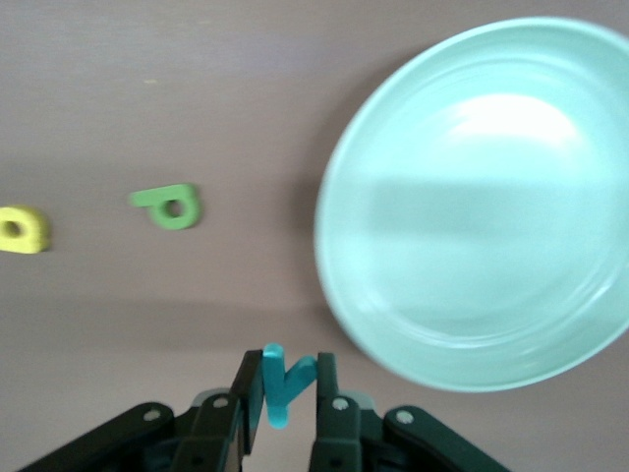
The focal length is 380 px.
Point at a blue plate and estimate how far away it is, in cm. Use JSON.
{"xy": [473, 221], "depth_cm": 21.7}
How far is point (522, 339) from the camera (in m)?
0.235
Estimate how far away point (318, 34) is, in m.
0.190
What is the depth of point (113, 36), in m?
0.185
